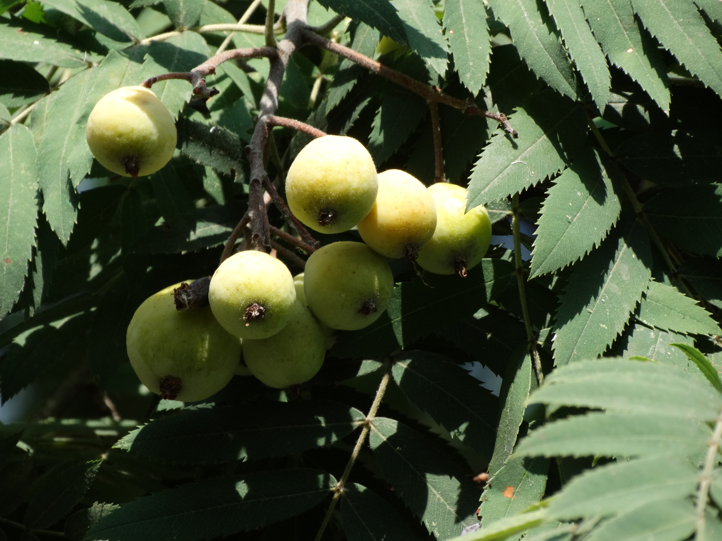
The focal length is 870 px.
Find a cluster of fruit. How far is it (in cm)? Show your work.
Pixel: (263, 280)
Opposite edges: (136, 312), (489, 231)
Span in pixels = √((489 - 136)² + (312 - 231)²) = 362 px
True span ≈ 8.3 cm
Depth = focal length · true span / span in pixels = 870 · 8.3 / 362 = 19.9 cm
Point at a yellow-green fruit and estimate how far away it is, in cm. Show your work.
Pixel: (180, 350)
Opposite edges: (133, 315), (227, 381)
Span in pixels = √((227 - 133)² + (381 - 315)²) = 115 px
True span ≈ 2.6 cm
Depth = focal length · true span / span in pixels = 870 · 2.6 / 115 = 19.7 cm
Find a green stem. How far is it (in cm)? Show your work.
Pixel: (521, 287)
Opposite edges: (511, 198), (538, 384)
Span in pixels = √((538 - 511)² + (384 - 198)²) = 188 px
True span ≈ 4.9 cm
Depth = focal length · true span / span in pixels = 870 · 4.9 / 188 = 22.7 cm
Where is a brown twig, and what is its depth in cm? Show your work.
Pixel: (407, 81)
Opposite edges: (303, 34), (518, 135)
Span in pixels = √((518 - 303)² + (135 - 34)²) = 238 px
True span ≈ 6.3 cm
Depth = focal length · true span / span in pixels = 870 · 6.3 / 238 = 23.0 cm
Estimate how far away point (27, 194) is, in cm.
23.1
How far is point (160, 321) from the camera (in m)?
0.20
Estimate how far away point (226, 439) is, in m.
0.22
